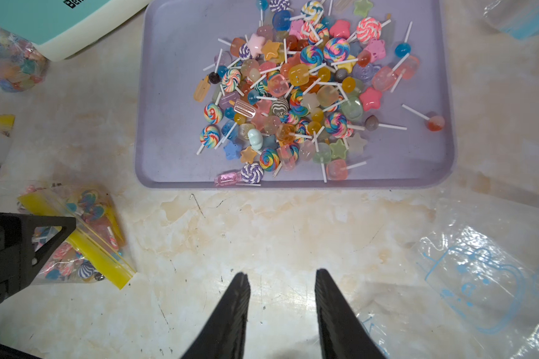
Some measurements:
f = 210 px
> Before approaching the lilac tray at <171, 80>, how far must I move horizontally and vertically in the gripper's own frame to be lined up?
left 165 mm / up 53 mm
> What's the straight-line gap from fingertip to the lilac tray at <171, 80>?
315 mm
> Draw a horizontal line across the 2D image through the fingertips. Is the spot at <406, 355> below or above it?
below
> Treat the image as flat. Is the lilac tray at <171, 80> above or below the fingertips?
above
